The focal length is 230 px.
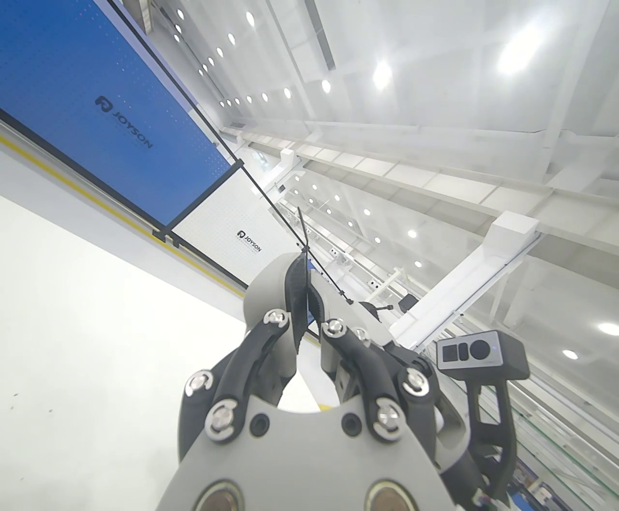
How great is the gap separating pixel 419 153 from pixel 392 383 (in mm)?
4524

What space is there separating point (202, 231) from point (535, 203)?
12.616 feet

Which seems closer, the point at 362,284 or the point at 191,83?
the point at 362,284

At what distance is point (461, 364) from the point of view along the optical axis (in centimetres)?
20.2

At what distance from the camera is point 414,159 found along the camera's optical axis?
379.4cm

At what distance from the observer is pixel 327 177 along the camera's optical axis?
578.4 centimetres

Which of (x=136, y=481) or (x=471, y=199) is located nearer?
(x=136, y=481)

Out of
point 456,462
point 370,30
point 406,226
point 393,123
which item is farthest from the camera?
point 406,226

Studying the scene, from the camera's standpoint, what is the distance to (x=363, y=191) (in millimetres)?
4891

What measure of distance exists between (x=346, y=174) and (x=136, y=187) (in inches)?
179.24

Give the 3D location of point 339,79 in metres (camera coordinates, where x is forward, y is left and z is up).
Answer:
(3.745, -0.593, 3.285)

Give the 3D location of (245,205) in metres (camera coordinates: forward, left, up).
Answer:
(2.356, 0.630, 0.680)

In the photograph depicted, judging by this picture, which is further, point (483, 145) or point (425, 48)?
point (483, 145)

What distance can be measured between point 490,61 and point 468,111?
579 mm

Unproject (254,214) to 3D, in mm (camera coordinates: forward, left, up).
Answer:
(2443, 562, 608)

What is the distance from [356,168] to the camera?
4.476 m

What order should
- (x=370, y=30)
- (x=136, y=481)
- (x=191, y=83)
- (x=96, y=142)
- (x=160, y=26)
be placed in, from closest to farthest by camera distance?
(x=136, y=481), (x=96, y=142), (x=370, y=30), (x=160, y=26), (x=191, y=83)

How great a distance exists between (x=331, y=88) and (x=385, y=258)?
3.818m

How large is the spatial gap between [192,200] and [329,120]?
3933mm

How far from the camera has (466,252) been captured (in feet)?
12.418

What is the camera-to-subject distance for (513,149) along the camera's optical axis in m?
2.619

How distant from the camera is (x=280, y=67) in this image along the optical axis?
4.481 meters

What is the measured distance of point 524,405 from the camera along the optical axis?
4251 millimetres
